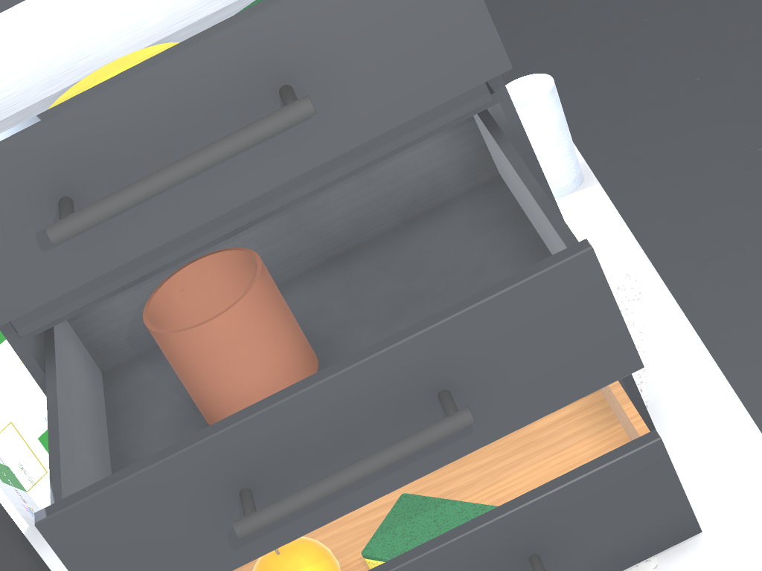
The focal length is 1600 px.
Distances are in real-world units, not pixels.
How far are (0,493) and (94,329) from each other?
451mm

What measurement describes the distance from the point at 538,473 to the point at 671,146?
1.865 m

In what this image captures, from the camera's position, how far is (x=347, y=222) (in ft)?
4.001

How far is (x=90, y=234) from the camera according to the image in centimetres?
86.8

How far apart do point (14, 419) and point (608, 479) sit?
0.590 meters

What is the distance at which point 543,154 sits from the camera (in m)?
1.571

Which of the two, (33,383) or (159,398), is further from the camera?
(33,383)

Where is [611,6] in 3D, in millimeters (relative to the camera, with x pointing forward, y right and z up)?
(3611, 519, 630)

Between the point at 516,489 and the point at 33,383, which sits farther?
the point at 33,383

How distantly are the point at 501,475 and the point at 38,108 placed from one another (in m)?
0.464

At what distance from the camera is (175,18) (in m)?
1.129

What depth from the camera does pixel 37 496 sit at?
146.6 centimetres

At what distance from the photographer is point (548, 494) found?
1.101 m

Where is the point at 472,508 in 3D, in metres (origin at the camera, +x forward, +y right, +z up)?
(1.216, 0.069, -0.169)

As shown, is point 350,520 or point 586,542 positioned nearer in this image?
point 586,542

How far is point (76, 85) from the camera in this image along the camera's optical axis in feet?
3.477

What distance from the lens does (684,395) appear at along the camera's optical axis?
128.8cm

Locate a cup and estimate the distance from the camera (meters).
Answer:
(547, 131), 1.556 meters
